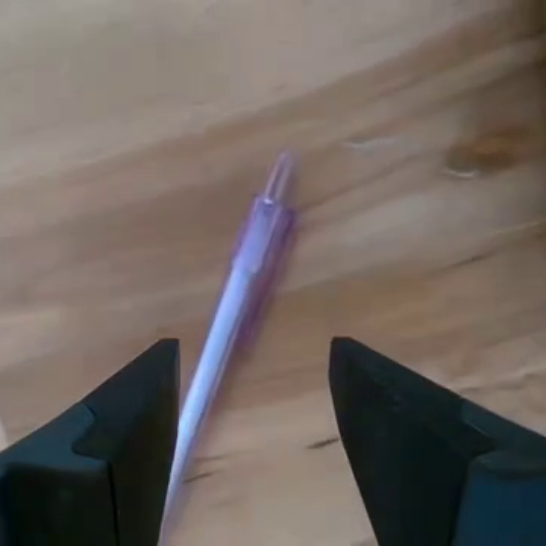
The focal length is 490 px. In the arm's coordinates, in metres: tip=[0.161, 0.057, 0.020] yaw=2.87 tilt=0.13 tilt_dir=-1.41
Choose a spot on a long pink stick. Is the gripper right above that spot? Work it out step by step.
Long pink stick: at (235, 305)
Spot straight below the gripper: (258, 307)
Gap right in the image ≈ -0.008 m
Gap up in the image ≈ 0.001 m
Image right, in the arm's axes = (cos(yaw), sin(yaw)) = (cos(2.87), sin(2.87)) = (-0.963, 0.268)
Image up, in the arm's axes = (-sin(yaw), cos(yaw)) = (-0.268, -0.963)
Move = gap right * image right + gap up * image up = -0.008 * (-0.963, 0.268) + 0.001 * (-0.268, -0.963) = (0.007, -0.003) m
Target = tip + move = (0.161, 0.057) + (0.007, -0.003) = (0.168, 0.054) m
Distance to move = sqrt(0.007^2 + (-0.003)^2) = 0.008 m
Lined up (within 0.02 m)? 0.008 < 0.02, so yes
